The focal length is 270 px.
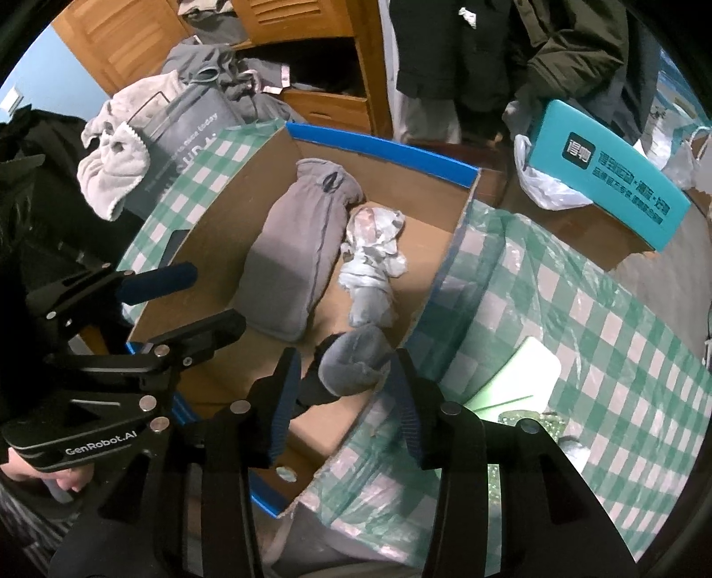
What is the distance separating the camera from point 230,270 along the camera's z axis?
0.31 m

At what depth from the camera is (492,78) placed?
1.064ft

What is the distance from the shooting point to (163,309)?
247 millimetres

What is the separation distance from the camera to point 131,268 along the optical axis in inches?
16.10

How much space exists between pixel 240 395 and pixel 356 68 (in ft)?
3.64

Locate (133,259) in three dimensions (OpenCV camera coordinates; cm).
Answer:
(-40.8, -5.4, 41.4)

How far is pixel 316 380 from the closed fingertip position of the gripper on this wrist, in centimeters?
12.2

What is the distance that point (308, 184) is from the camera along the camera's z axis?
11.71 inches

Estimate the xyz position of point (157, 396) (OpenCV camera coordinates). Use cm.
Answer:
(-7.1, 4.1, 8.0)

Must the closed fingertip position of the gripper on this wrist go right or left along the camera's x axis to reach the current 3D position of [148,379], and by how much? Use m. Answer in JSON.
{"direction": "left", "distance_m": 0.080}

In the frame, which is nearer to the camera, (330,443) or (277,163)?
(330,443)

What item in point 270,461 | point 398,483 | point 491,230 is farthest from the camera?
point 491,230

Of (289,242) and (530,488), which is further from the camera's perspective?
(289,242)

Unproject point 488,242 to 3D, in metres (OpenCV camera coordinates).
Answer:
(0.160, -0.050, 0.273)

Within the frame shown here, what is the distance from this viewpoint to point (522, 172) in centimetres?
36.9

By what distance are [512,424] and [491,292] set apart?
13.6cm

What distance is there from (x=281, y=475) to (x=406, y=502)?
12.6cm

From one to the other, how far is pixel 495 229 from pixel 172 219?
515 millimetres

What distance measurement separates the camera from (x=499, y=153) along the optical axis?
589mm

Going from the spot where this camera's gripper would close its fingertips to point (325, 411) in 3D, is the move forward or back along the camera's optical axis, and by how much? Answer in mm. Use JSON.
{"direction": "forward", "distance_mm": 130}

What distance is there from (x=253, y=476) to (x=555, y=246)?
0.37 meters

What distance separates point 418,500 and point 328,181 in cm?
34.6

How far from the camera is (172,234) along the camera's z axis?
1.342 ft

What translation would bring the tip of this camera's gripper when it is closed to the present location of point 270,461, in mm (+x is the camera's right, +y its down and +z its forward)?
(-22, 13, -65)

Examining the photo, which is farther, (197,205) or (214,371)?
(197,205)

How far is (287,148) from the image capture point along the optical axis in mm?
294

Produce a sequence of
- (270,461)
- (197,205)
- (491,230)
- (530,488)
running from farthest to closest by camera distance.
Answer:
(197,205)
(491,230)
(270,461)
(530,488)
